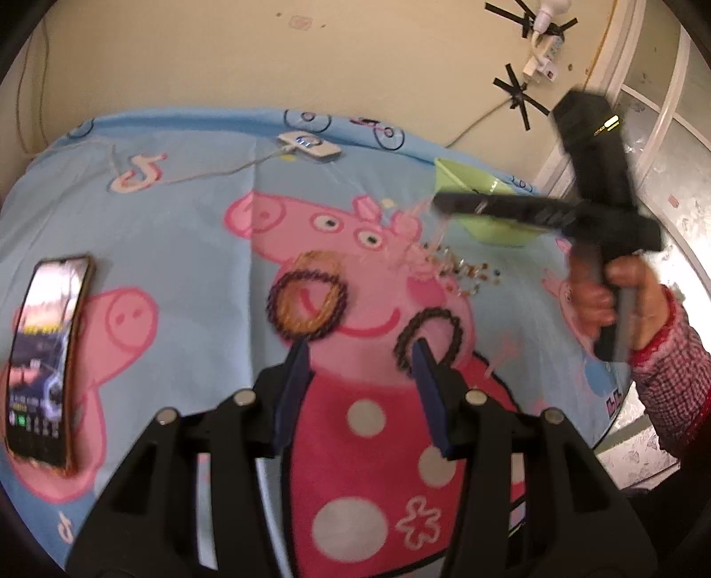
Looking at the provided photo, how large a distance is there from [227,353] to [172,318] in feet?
0.155

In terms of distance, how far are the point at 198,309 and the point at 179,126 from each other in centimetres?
36.4

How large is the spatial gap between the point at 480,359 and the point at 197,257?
241 mm

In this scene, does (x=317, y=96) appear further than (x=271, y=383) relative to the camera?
Yes

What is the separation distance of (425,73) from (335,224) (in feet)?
1.295

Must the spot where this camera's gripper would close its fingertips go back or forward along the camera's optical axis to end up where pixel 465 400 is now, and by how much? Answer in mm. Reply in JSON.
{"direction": "back", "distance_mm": 56}

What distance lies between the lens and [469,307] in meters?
0.244

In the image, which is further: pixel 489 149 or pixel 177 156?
pixel 489 149

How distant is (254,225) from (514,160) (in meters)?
0.704

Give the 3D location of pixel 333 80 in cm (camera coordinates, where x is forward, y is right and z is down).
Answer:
(38.1, -4.3, -35.0)

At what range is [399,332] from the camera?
0.201m

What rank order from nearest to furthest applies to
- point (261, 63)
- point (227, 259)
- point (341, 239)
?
1. point (227, 259)
2. point (341, 239)
3. point (261, 63)

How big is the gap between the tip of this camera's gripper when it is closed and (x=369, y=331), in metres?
0.063

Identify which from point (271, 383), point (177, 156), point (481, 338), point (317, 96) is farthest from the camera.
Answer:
point (317, 96)

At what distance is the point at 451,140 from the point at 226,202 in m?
0.505

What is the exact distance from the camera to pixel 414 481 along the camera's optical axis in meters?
0.130

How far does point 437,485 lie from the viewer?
131 millimetres

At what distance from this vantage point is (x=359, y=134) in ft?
1.427

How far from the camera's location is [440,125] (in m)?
0.499

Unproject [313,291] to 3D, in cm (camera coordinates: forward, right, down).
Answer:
(20.3, -3.3, 0.6)

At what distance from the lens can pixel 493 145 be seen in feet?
1.845

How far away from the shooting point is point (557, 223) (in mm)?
120

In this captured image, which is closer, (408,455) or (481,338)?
(408,455)

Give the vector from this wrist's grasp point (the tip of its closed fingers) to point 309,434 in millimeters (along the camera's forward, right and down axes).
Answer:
(4, -27, 49)

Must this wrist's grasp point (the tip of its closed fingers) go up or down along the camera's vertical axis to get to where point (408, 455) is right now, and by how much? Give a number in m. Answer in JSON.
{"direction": "down", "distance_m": 0.070}

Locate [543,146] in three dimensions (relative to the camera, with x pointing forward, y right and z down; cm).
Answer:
(58.8, 53.4, -39.4)

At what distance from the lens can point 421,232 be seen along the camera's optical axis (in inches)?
12.13
